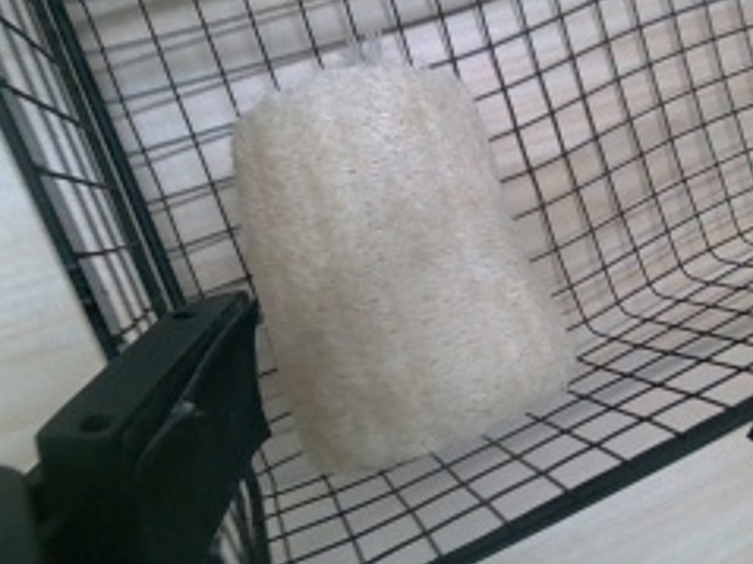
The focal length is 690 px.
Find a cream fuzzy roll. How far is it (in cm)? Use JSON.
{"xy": [423, 345], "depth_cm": 13.1}
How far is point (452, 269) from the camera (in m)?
0.135
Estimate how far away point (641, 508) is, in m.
0.231
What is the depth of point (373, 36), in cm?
19.2
